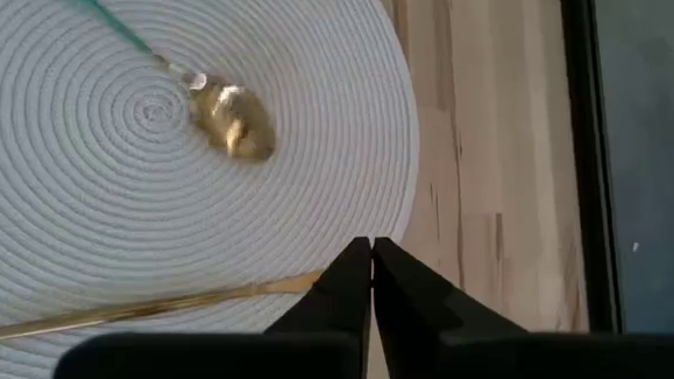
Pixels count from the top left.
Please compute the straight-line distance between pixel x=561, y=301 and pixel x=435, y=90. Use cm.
about 22.0 centimetres
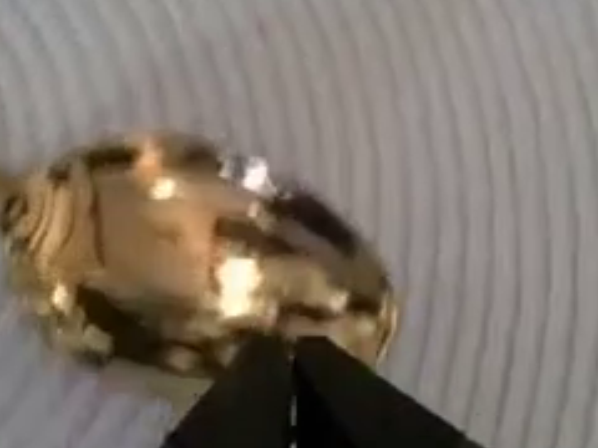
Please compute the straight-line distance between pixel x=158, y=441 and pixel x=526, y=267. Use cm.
about 7.8 centimetres
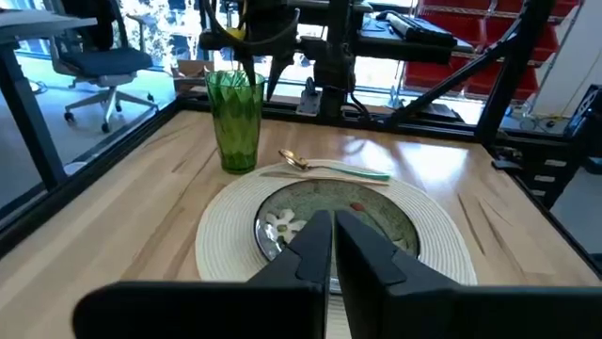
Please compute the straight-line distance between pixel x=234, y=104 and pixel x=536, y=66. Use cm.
about 329.8 centimetres
